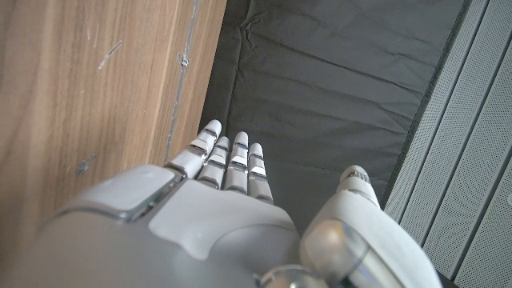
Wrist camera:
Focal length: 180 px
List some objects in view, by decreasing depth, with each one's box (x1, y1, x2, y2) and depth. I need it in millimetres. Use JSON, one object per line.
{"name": "grey perforated metal panel", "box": [385, 0, 487, 222], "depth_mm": 1386}
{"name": "dark grey fabric sheet", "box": [202, 0, 463, 232], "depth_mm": 667}

